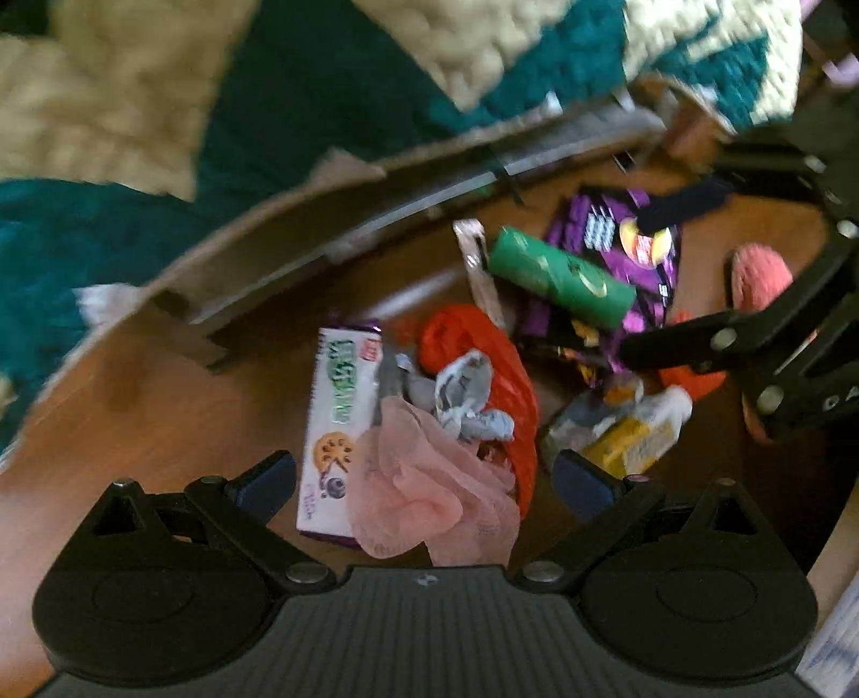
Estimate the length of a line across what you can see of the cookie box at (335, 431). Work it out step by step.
True span ~ 4.5 cm
Endpoints: (306, 427), (362, 435)
Apparent span = sqrt((362 - 306)**2 + (435 - 427)**2) = 57 px
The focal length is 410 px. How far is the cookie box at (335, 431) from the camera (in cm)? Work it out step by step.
Distance from the camera = focal length * true span / apparent span = 410 * 4.5 / 57 = 32.4 cm
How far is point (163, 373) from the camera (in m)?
0.347
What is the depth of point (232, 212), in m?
0.160
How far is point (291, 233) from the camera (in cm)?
27.3
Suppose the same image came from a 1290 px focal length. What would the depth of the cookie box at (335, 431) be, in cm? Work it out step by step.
Distance from the camera = focal length * true span / apparent span = 1290 * 4.5 / 57 = 101.8 cm
